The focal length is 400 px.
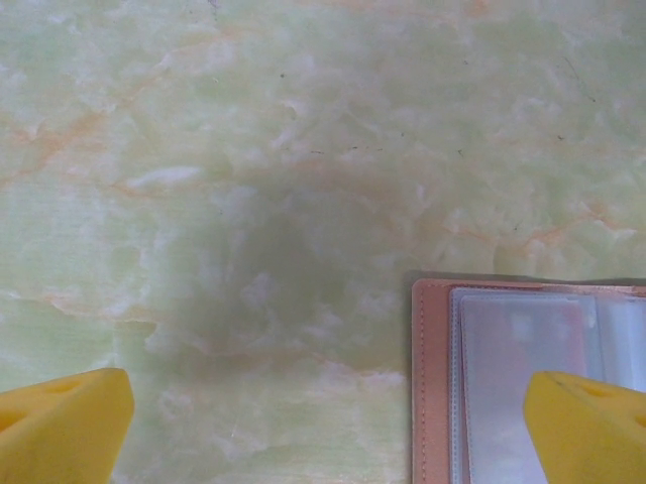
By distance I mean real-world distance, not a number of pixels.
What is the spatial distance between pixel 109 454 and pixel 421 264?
130 mm

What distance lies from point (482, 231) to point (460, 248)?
0.014 metres

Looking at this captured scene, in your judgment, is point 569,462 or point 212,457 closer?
point 569,462

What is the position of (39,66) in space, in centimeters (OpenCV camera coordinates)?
(-12.2, -7.6, 16.9)

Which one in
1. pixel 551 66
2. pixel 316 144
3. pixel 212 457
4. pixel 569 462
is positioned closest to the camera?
pixel 569 462

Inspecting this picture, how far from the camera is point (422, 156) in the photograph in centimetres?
18.3

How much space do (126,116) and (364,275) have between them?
12.3 centimetres

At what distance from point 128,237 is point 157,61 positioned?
8.1 centimetres

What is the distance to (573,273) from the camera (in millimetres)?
181

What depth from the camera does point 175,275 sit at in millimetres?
160

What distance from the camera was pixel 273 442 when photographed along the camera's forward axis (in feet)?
0.504

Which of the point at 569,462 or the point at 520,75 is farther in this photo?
the point at 520,75

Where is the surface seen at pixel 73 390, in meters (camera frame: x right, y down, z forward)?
(-0.049, 0.029, 0.078)

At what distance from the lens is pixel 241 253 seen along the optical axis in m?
0.165

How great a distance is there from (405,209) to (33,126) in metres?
0.162

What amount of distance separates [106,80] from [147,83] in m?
0.017

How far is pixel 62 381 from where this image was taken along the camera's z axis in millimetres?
81

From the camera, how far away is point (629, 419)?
0.066m

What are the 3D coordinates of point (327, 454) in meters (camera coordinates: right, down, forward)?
(0.002, 0.084, 0.155)

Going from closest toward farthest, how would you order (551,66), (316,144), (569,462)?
(569,462) → (316,144) → (551,66)

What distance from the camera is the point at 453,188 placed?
182 mm

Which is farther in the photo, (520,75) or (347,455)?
(520,75)

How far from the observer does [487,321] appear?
6.43 inches
